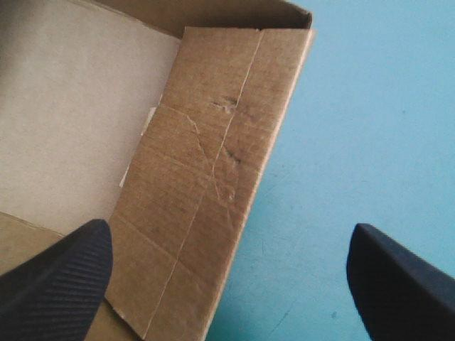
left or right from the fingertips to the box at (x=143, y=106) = Left
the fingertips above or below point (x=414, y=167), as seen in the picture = Below
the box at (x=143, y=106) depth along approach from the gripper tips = 16 centimetres
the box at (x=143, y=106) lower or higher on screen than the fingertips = Higher
